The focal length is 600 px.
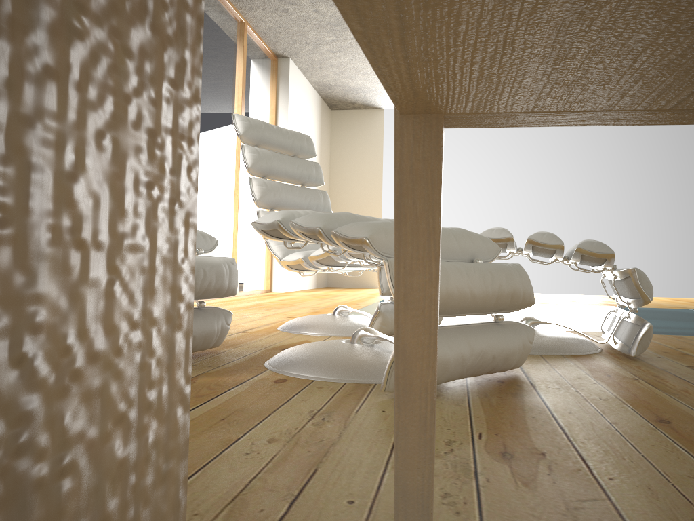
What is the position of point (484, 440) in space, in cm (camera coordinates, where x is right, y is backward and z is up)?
(23, -99, -33)

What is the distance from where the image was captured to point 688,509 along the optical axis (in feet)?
2.35

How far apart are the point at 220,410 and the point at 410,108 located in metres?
0.89

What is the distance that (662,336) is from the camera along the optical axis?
9.02 ft

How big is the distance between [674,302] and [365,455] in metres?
6.16

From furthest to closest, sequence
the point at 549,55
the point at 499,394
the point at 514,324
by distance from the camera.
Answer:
the point at 514,324, the point at 499,394, the point at 549,55

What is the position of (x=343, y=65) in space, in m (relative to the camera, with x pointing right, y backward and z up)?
(-0.04, -6.48, 1.91)

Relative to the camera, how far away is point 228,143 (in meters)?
5.04

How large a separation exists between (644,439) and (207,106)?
415 centimetres

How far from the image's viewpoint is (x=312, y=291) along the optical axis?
264 inches

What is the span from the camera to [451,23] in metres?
0.27

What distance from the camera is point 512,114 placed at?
42cm

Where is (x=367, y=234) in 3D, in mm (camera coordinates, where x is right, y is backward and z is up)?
(47, -1353, 18)

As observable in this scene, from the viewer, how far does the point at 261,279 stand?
19.5ft

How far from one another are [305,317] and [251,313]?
35.5 inches

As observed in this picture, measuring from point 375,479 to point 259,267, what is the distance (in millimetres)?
5182

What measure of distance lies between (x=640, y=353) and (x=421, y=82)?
188 cm

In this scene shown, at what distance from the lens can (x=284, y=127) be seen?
6252mm

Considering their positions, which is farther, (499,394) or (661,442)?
(499,394)

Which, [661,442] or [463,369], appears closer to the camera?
[661,442]

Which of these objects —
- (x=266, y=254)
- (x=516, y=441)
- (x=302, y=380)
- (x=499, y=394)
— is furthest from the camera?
(x=266, y=254)

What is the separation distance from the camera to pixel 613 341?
2107mm

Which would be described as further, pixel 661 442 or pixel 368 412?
pixel 368 412
